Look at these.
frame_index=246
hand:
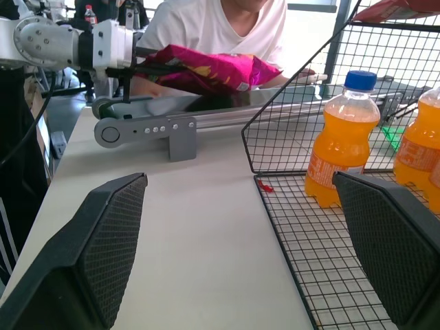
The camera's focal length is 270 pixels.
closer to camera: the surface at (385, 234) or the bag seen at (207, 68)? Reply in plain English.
Comparing the surface at (385, 234) and the bag seen at (207, 68), the smaller distance from the camera belongs to the surface at (385, 234).
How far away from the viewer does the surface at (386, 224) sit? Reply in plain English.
Measured from the camera, the surface at (386, 224) is 0.071 m away.
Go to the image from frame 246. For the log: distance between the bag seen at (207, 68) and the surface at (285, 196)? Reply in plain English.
The segment joining the bag seen at (207, 68) and the surface at (285, 196) has a length of 0.218 m.
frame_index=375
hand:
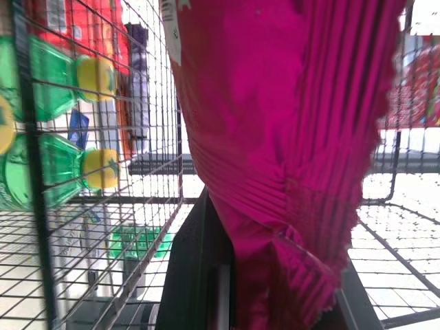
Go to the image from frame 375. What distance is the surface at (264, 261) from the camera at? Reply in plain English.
The surface at (264, 261) lies at roughly 0.061 m from the camera.
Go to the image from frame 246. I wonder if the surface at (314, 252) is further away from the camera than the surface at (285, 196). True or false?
False.
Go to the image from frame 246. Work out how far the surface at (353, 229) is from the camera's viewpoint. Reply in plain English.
The depth of the surface at (353, 229) is 0.087 m.
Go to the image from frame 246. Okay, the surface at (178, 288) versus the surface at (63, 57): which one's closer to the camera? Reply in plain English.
Comparing how far the surface at (178, 288) and the surface at (63, 57) are from the camera, the nearer is the surface at (178, 288).
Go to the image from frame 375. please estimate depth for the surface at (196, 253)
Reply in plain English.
Along the camera's viewing axis, the surface at (196, 253) is 0.063 m out.
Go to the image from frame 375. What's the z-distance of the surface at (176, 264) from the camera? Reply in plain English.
From the lens, the surface at (176, 264) is about 0.064 m away.
